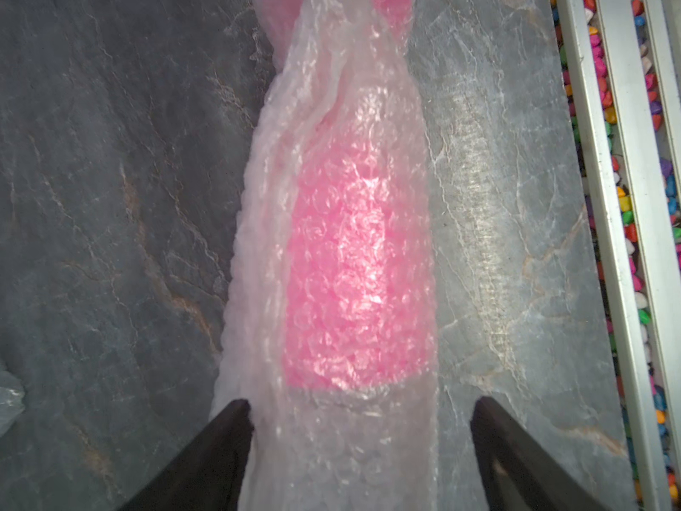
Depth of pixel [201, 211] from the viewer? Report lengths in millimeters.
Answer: 197
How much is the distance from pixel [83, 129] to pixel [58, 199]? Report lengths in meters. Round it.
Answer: 0.05
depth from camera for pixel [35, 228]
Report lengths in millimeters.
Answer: 209
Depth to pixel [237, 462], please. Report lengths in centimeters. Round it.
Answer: 9
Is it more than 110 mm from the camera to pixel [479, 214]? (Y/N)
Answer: Y
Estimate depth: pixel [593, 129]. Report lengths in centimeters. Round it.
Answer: 18
